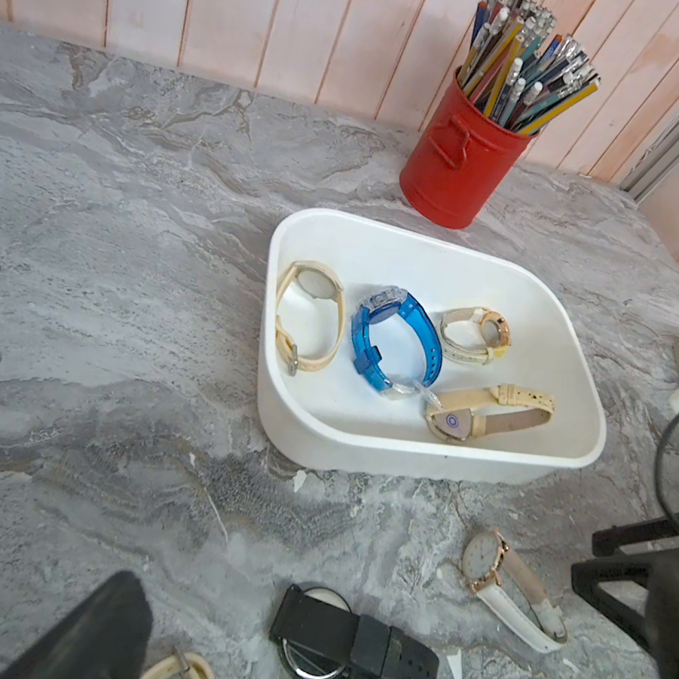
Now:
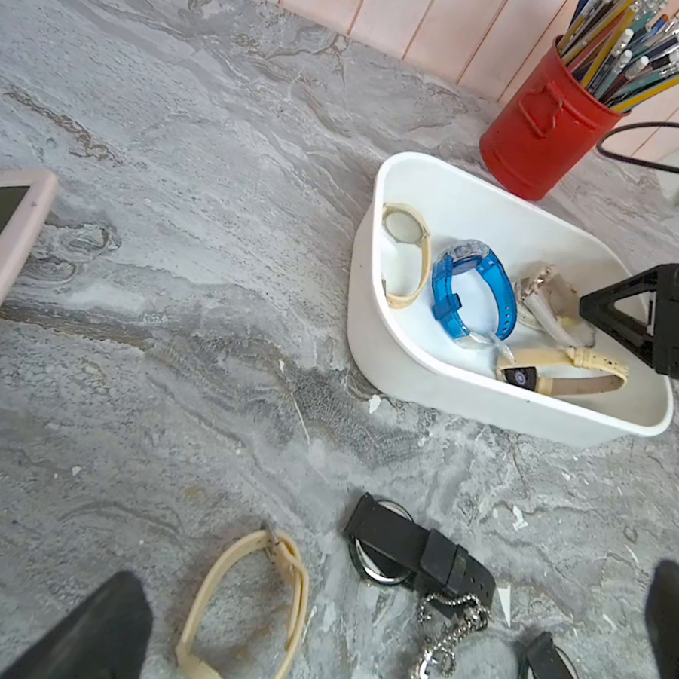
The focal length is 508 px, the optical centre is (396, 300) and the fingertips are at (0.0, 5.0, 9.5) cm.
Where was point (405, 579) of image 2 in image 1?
[340, 672]
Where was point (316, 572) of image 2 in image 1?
out of view
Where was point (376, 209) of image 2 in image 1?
[270, 276]
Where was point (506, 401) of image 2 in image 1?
[427, 458]
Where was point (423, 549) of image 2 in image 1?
[352, 641]
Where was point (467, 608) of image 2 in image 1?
out of view
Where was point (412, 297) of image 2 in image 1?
[329, 356]
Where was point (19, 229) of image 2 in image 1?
out of view
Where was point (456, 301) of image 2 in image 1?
[375, 353]
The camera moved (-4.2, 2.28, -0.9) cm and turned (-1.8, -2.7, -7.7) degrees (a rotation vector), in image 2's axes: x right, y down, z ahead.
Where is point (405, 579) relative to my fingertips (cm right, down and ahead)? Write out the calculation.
In image 1: (340, 672)
Lens distortion: small
With the camera's turn undone = (340, 672) rotated by (1.8, 2.7, 7.7) degrees = (318, 637)
Disparity in x = 318 - 405 = -87 px
Pixels from centre = 318 - 396 = -78 px
Depth = (focal length · move right - pixels from centre · move ahead) / disparity = (508 · (-4.2) - (-78) · (-0.9)) / (-87) = (-2133.6 - 70.2) / (-87) = -2203.8 / (-87) = 25.3 cm
Right of the camera ≈ 0.4 cm
Down from the camera ≈ 13.0 cm
From the fingertips = (right, down, depth) - fingertips = (0.4, 13.0, 25.3) - (0.0, 5.0, 9.5) = (0.4, 8.0, 15.8) cm
Between the fingers? no
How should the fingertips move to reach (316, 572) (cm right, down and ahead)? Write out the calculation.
In image 1: out of view, so can't triangulate
Depth by eye ≈ 25.2 cm
Right of the camera ≈ -4.0 cm
Down from the camera ≈ 12.6 cm
From the fingertips = (right, down, depth) - fingertips = (-4.0, 12.6, 25.2) - (0.0, 5.0, 9.5) = (-4.0, 7.6, 15.7) cm
Between the fingers? no
